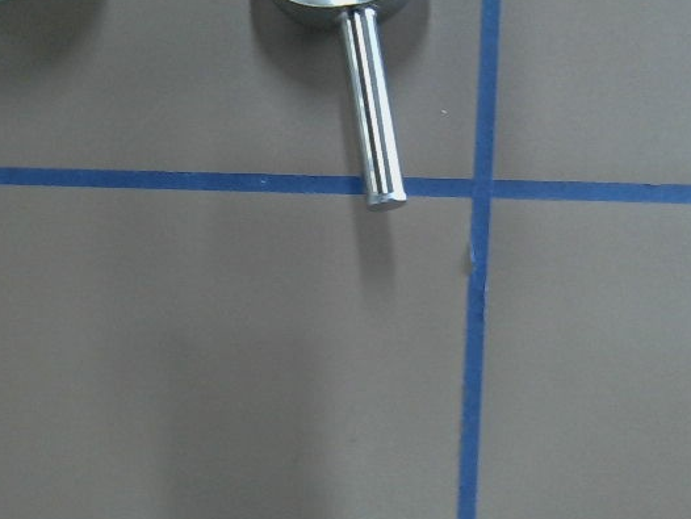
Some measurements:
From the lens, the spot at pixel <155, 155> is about 333 mm away.
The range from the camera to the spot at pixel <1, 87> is 336 mm.
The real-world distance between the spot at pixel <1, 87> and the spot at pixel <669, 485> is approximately 422 mm.
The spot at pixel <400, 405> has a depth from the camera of 326 mm.
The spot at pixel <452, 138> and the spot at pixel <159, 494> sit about 251 mm from each other.
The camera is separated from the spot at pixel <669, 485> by 321 mm.
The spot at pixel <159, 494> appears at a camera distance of 327 mm.
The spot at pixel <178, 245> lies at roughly 331 mm from the camera.
